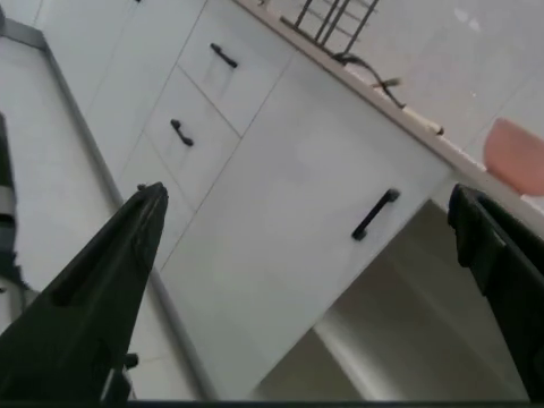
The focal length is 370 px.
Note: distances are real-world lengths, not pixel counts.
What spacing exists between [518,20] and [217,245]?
40.12 inches

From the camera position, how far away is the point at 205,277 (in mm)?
908

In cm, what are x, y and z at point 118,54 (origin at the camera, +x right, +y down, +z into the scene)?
(-53.2, -51.7, 129.4)

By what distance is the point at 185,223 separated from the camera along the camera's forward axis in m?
0.996

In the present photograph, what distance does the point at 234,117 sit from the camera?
88.1cm

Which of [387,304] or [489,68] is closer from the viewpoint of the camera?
[387,304]

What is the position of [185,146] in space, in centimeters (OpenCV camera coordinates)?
(-23.8, -15.7, 102.7)

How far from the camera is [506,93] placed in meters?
0.993

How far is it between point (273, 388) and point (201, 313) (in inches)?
9.89

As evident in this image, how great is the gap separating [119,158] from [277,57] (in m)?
0.729

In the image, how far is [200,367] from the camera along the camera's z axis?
887 mm

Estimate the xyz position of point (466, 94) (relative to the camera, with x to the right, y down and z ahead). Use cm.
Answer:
(56.8, -31.9, 105.4)

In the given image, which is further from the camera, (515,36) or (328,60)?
(515,36)

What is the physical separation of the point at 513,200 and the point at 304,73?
1.458 ft

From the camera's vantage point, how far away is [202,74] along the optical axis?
3.285 ft

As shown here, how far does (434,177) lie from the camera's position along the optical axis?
524 millimetres

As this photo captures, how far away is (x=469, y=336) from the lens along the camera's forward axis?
794mm

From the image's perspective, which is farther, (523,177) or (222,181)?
(222,181)

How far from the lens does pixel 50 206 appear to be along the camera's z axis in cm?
108.5

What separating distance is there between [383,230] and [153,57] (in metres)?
0.915

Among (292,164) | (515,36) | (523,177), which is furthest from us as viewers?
(515,36)

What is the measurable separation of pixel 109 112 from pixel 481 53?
1.219 metres

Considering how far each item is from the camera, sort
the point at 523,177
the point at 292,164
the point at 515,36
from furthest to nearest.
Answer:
the point at 515,36, the point at 292,164, the point at 523,177
